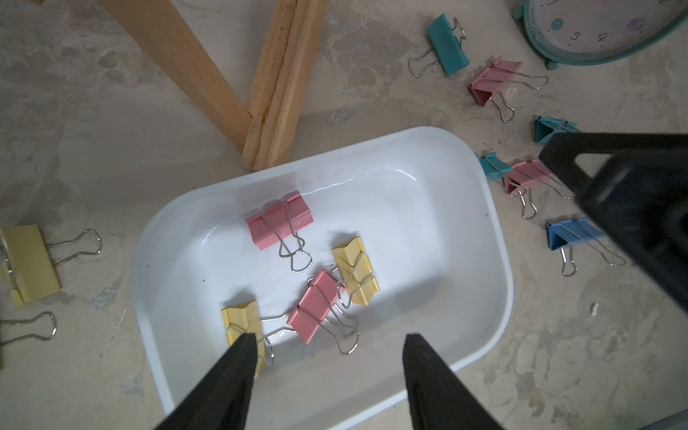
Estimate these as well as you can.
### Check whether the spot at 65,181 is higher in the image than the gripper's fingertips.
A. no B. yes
B.

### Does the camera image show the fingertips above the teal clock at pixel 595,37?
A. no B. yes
A.

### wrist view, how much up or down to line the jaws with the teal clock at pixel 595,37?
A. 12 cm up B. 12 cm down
A.

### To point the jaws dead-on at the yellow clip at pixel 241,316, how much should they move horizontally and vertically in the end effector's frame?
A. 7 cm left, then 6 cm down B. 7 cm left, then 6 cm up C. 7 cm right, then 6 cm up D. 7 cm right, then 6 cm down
A.

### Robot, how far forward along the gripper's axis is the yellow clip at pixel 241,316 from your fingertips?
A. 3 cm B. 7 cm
B.

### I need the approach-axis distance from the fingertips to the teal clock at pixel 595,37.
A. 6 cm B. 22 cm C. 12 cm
B.

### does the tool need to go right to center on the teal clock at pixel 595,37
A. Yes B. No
A.

